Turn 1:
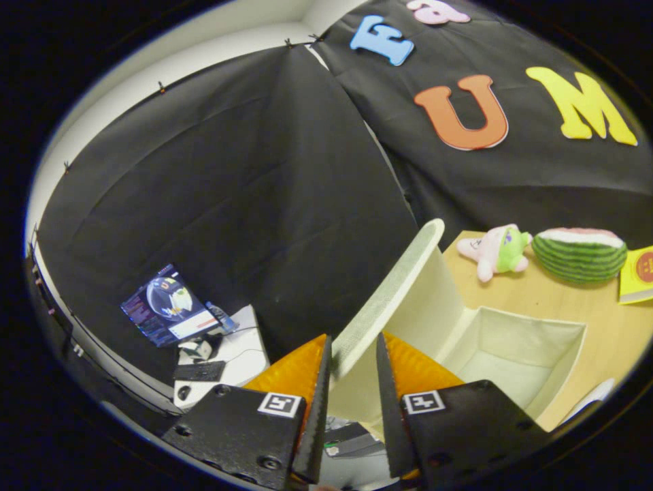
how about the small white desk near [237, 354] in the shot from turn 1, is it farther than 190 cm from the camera No
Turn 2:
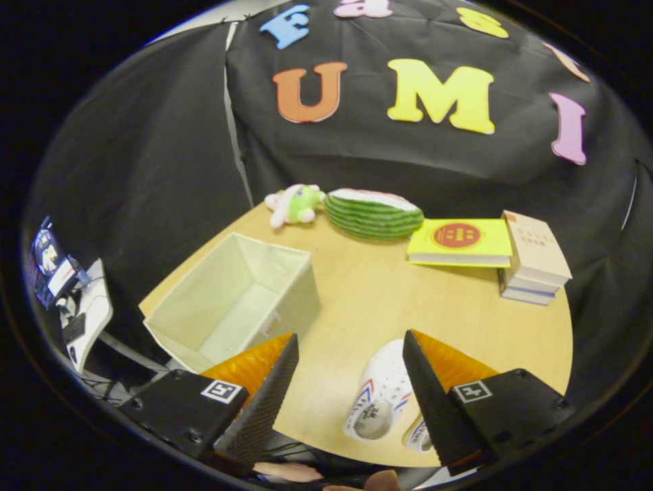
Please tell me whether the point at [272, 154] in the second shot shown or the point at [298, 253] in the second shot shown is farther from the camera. Farther: the point at [272, 154] in the second shot shown
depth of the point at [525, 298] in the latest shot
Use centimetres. 34.3 cm or so.
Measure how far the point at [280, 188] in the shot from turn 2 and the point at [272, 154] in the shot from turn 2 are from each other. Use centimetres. It's about 18.8 cm.
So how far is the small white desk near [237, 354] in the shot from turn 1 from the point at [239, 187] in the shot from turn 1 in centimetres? My estimate is 78.6 cm.
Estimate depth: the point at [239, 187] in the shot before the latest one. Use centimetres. I'd estimate 82.4 cm.
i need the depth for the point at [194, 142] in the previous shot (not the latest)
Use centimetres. The depth is 72.1 cm.
